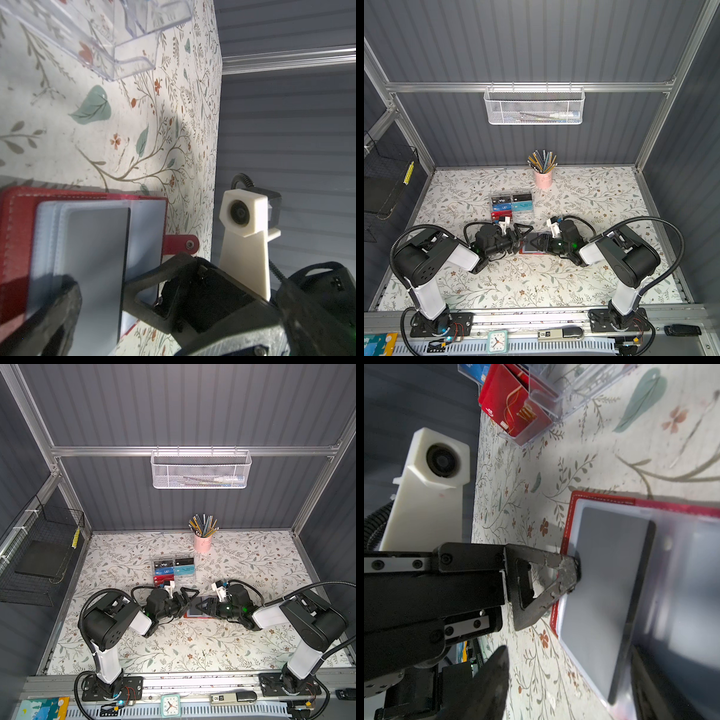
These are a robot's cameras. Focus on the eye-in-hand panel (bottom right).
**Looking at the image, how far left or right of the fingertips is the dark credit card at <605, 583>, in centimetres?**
2.0 centimetres to the right, approximately.

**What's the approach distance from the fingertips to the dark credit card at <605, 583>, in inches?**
About 1.0 inches along the axis.

